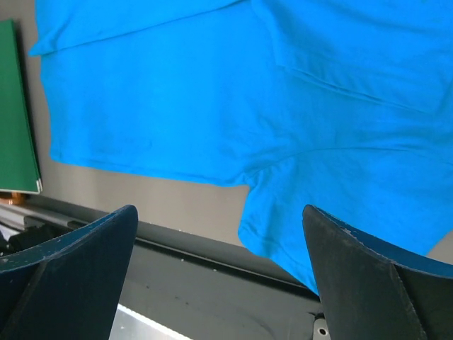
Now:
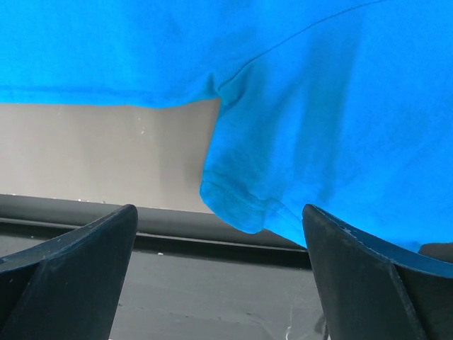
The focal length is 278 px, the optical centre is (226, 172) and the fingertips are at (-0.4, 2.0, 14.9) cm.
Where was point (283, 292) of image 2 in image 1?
[284, 309]
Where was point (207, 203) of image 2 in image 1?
[238, 236]
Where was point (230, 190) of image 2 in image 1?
[249, 230]
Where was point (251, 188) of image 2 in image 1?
[258, 229]
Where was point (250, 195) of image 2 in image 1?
[257, 233]
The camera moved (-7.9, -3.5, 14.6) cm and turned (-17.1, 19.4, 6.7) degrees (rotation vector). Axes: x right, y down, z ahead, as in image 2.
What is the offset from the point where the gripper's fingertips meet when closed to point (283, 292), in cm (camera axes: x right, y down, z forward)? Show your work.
Same point in image 1: (284, 309)
Lens distortion: small
Corrected for the turn = (284, 309) rotated by (17.1, -19.4, -6.7) degrees = (197, 213)
Shift in x = 197 - 283 = -86 px
Pixels from centre = 197 - 226 = -29 px
Depth = (focal length * move right - pixels from centre * move ahead) / shift = (278 * (-7.9) - (-29) * 14.6) / (-86) = (-2196.2 - (-423.4)) / (-86) = -1772.8 / (-86) = 20.6 cm
Right of the camera = (x - centre x) * depth / focal length = (283 - 226) * 20.6 / 278 = 4.2 cm
Down from the camera = (y - centre y) * depth / focal length = (292 - 172) * 20.6 / 278 = 8.9 cm
Offset = (right, down, depth) - fingertips = (4.2, 8.9, 20.6) - (-0.4, 2.0, 14.9) = (4.6, 6.9, 5.7) cm
Between the fingers? no
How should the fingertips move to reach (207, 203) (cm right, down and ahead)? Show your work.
Same point in image 1: (238, 236)
Lens distortion: small
Corrected for the turn = (238, 236) rotated by (17.1, -19.4, -6.7) degrees = (144, 156)
Shift in x = 144 - 207 = -63 px
Pixels from centre = 144 - 226 = -82 px
Depth = (focal length * move right - pixels from centre * move ahead) / shift = (278 * (-7.9) - (-82) * 14.6) / (-63) = (-2196.2 - (-1197.2)) / (-63) = -999 / (-63) = 15.9 cm
Right of the camera = (x - centre x) * depth / focal length = (207 - 226) * 15.9 / 278 = -1.1 cm
Down from the camera = (y - centre y) * depth / focal length = (203 - 172) * 15.9 / 278 = 1.8 cm
Offset = (right, down, depth) - fingertips = (-1.1, 1.8, 15.9) - (-0.4, 2.0, 14.9) = (-0.7, -0.2, 1.0) cm
Between the fingers? maybe
